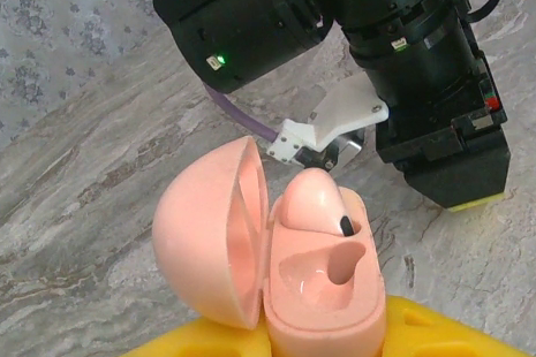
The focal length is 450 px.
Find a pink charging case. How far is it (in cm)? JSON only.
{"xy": [228, 256], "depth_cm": 6.4}
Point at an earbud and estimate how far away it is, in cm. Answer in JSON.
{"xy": [312, 207], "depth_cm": 8.9}
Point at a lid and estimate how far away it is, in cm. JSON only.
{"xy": [211, 218], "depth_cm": 6.9}
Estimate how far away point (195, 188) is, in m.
0.077
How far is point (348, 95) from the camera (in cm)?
28.8
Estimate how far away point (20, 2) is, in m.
0.555
